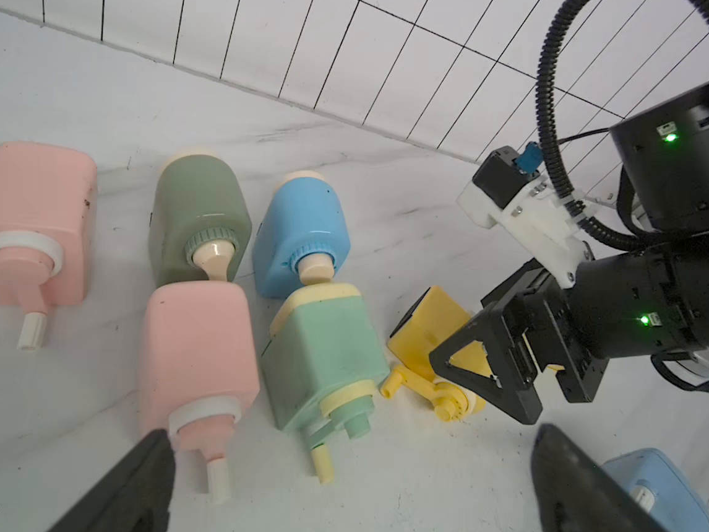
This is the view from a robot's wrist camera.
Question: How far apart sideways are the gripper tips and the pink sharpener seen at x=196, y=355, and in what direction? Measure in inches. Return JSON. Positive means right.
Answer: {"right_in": -2.8}

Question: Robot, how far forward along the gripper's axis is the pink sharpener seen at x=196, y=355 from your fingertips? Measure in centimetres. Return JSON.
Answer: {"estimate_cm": 9.4}

